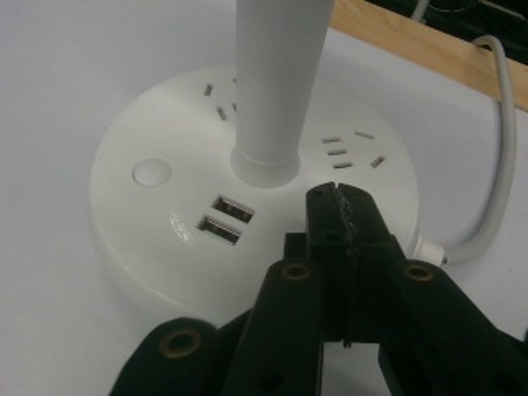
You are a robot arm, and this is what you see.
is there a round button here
Yes.

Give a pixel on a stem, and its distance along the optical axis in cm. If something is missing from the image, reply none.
(276, 81), 7.6 centimetres

